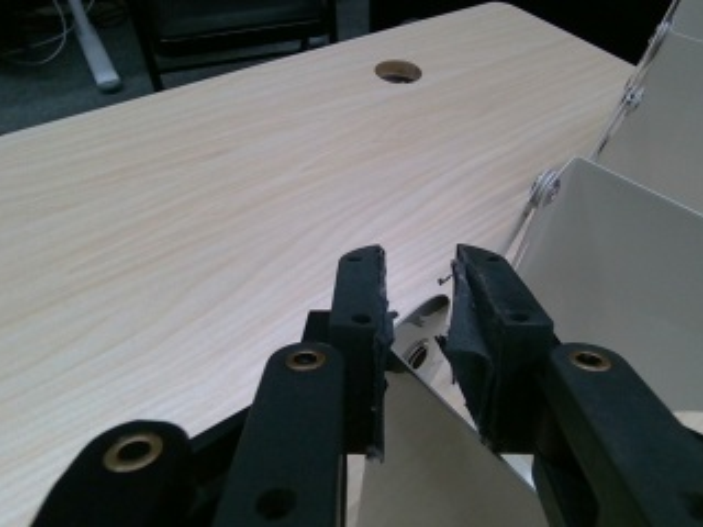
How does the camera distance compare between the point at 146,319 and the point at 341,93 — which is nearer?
the point at 146,319

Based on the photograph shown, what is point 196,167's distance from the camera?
385mm

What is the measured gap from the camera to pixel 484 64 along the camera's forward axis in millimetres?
513

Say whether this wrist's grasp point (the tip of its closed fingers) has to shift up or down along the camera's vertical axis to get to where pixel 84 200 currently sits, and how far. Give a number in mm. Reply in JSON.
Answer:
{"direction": "up", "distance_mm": 53}

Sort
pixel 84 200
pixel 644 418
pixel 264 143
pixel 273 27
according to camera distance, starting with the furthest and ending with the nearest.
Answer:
pixel 273 27 > pixel 264 143 > pixel 84 200 > pixel 644 418

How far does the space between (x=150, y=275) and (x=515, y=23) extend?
1.740 feet

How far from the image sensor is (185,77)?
1.63m

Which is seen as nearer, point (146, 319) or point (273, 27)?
point (146, 319)

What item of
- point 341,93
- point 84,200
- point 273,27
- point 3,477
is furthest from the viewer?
point 273,27

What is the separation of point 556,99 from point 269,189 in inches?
12.19

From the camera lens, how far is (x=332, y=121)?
43.2 centimetres

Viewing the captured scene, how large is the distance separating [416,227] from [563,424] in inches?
11.37

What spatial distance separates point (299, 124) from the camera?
42.8cm

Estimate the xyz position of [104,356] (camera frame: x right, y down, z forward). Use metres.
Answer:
(-0.139, 0.053, 0.276)

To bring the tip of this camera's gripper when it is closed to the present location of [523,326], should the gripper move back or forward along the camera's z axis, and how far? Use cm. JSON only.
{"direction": "back", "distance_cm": 3.9}

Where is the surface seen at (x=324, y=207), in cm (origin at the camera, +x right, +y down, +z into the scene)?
(-2.0, -4.2, 36.0)

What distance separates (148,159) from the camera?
0.39 metres

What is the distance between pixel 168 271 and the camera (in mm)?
317

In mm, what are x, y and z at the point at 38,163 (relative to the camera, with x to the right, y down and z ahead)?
(-244, -78, 384)

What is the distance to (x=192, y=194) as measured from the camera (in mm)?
365

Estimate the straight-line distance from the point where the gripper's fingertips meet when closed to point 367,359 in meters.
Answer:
0.04

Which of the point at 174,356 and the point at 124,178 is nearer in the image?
the point at 174,356

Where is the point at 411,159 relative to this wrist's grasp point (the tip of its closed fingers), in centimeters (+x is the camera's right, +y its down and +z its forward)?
(3.6, -9.6, 28.8)

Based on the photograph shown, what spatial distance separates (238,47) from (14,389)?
96.3cm

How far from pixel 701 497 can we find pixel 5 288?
1.180ft

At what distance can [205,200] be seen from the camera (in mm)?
361

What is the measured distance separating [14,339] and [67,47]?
6.163 feet
